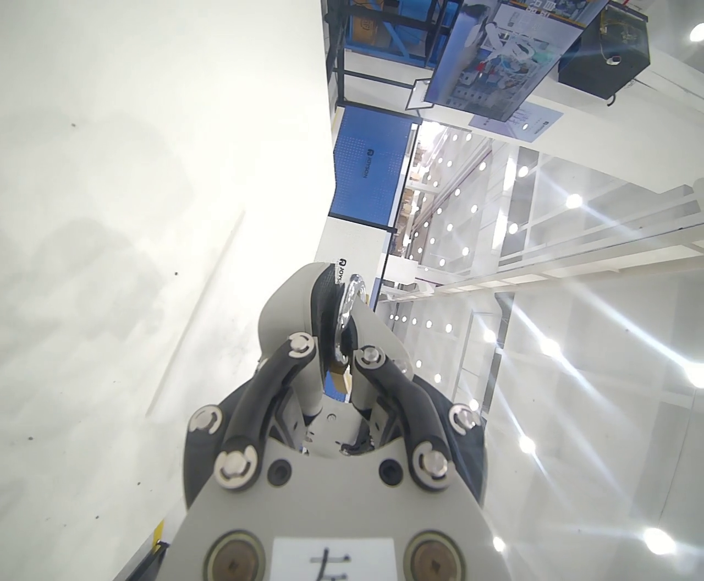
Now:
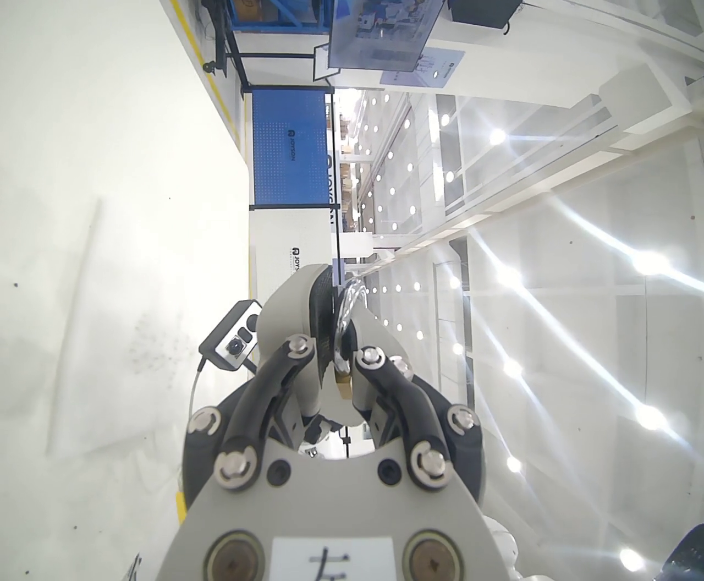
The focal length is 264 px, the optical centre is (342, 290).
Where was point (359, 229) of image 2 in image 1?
[406, 255]
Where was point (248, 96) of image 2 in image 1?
[341, 110]
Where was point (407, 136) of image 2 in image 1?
[480, 178]
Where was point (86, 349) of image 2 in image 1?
[200, 333]
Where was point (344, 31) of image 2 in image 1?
[449, 70]
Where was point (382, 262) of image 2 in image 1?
[420, 293]
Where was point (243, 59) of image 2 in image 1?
[346, 76]
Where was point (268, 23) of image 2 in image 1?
[378, 48]
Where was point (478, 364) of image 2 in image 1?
[490, 428]
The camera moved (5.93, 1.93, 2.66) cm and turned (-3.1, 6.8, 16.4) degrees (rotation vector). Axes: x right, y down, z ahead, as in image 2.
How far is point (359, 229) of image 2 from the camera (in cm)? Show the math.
Match in image 1: (406, 255)
Lens distortion: small
Without the rotation = (406, 255) rotated by (3.1, -6.8, -16.4) degrees = (360, 229)
Disparity in x = 360 - 359 = 1 px, too small to triangulate
Depth by eye ~ 865.3 cm
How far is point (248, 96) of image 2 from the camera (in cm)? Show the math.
Match in image 1: (341, 110)
Lens distortion: too large to triangulate
Depth by eye ~ 291.5 cm
